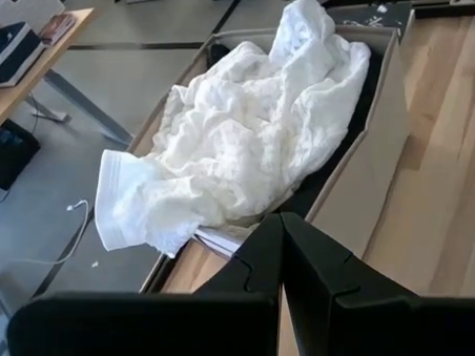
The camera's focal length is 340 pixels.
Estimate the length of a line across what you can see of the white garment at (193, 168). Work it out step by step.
Actual size ≈ 36.9 cm
Edge pixels: (102, 238), (356, 43)
Apparent size = sqrt((356 - 102)^2 + (238 - 43)^2) = 320 px
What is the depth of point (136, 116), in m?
2.342
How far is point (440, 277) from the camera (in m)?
0.412
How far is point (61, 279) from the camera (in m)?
1.841
